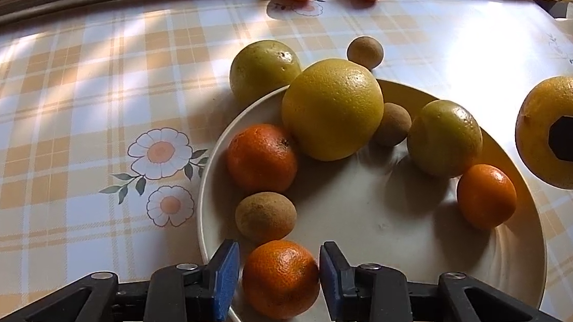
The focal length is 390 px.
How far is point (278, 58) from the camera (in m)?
0.234
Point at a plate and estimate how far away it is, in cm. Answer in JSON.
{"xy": [386, 213], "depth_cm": 21.2}
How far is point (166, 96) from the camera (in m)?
0.257
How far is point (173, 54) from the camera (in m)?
0.285
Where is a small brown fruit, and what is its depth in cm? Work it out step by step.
Position in the image: (394, 126)
Edge pixels: (386, 146), (401, 106)
Size in pixels = sqrt((401 - 386)^2 + (146 - 106)^2) = 43 px
Physical size ≈ 2.7 cm
Depth = focal length * physical size / size in pixels = 390 * 2.7 / 43 = 24.5 cm
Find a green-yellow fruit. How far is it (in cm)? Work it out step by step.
Position in the image: (331, 105)
Edge pixels: (304, 71), (362, 145)
Size in pixels = sqrt((362 - 304)^2 + (145 - 71)^2) = 94 px
Physical size ≈ 5.1 cm
Depth = focal length * physical size / size in pixels = 390 * 5.1 / 94 = 21.2 cm
